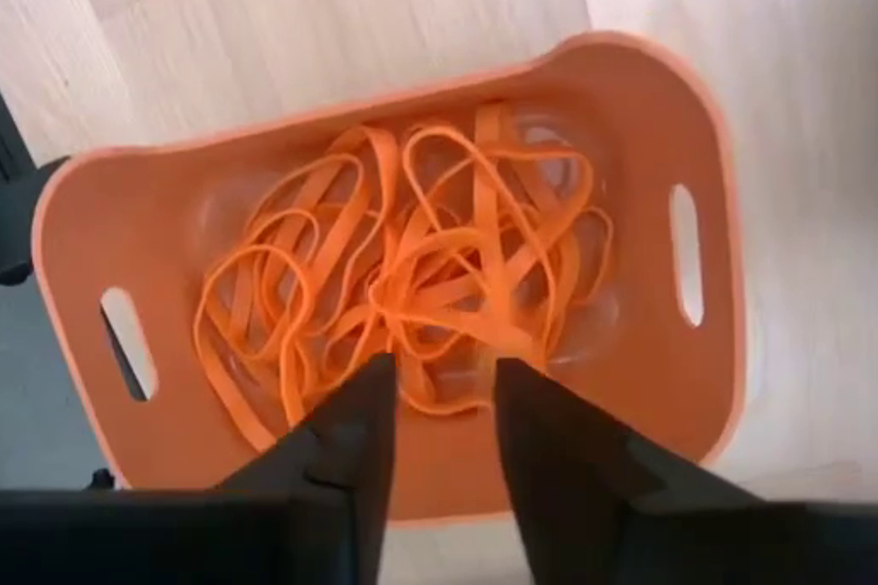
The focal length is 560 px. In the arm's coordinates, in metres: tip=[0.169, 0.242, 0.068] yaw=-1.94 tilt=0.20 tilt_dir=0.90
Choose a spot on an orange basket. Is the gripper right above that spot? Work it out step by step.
Orange basket: at (144, 208)
Going straight down, the gripper lands at: (471, 291)
Error right in the image ~ -0.091 m
Error up in the image ~ 0.024 m
Image right, in the arm's axes = (cos(yaw), sin(yaw)) = (cos(-1.94), sin(-1.94)) = (-0.361, -0.933)
Image up, in the arm's axes = (-sin(yaw), cos(yaw)) = (0.933, -0.361)
Move = error right * image right + error up * image up = -0.091 * (-0.361, -0.933) + 0.024 * (0.933, -0.361) = (0.055, 0.076) m
Target = tip + move = (0.169, 0.242) + (0.055, 0.076) = (0.224, 0.318) m
Distance to move = sqrt(0.055**2 + 0.076**2) = 0.094 m
Lined up (within 0.02 m)? 0.094 >= 0.02, so no
